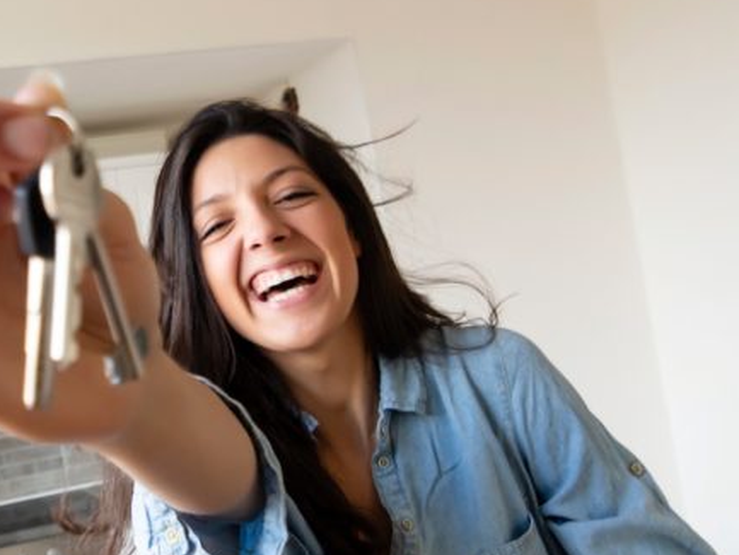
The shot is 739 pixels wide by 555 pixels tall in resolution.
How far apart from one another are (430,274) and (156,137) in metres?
1.17

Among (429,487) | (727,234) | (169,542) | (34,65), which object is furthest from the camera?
(727,234)

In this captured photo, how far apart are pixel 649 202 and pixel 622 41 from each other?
1.69ft

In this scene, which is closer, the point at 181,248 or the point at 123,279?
the point at 123,279

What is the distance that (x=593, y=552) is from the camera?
877 mm

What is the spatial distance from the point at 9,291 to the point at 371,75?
259 centimetres

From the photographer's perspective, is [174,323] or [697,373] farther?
[697,373]

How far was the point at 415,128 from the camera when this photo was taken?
304cm

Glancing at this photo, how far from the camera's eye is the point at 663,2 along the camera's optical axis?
3170mm

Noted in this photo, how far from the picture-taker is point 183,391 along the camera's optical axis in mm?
621

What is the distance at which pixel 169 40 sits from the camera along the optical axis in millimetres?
2712

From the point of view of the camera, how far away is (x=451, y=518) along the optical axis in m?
0.87

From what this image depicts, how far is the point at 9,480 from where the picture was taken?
3.29 metres

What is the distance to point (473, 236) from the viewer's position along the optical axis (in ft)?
10.1

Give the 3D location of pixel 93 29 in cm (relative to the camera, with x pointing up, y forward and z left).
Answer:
(70, 263, 78)

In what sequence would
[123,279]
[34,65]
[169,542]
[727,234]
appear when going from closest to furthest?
[123,279]
[169,542]
[34,65]
[727,234]

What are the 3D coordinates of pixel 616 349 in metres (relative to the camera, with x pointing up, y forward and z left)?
(-0.25, 3.28, -0.78)

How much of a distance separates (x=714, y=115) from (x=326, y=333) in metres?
2.46

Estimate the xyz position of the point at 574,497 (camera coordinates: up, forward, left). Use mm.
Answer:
(-202, 885, -181)

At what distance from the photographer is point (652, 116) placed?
3.25 m

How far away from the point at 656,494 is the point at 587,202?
8.02 feet

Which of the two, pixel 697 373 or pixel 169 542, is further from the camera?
pixel 697 373

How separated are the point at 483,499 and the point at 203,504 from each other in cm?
31
